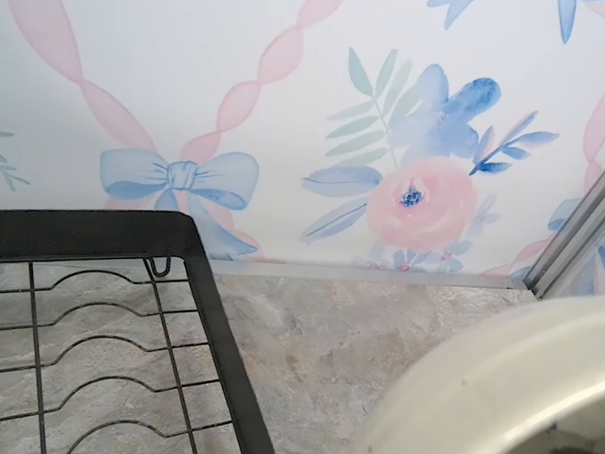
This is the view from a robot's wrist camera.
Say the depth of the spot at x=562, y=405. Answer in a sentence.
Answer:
From the lens, the spot at x=562, y=405 is about 61 mm away.
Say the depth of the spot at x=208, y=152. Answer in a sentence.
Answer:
From the lens, the spot at x=208, y=152 is about 461 mm away.
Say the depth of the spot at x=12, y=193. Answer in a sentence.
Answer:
From the lens, the spot at x=12, y=193 is about 440 mm away.
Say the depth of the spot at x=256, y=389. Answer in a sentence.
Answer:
From the lens, the spot at x=256, y=389 is about 396 mm away.
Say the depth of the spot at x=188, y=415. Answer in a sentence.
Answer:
From the lens, the spot at x=188, y=415 is about 353 mm away.
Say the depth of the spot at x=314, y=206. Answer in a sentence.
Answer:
From the lens, the spot at x=314, y=206 is about 524 mm away.
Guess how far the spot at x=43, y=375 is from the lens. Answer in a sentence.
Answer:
Along the camera's viewing axis, the spot at x=43, y=375 is 356 mm out.
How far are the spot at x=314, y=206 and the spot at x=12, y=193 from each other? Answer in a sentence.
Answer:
The distance of the spot at x=314, y=206 from the spot at x=12, y=193 is about 280 mm.
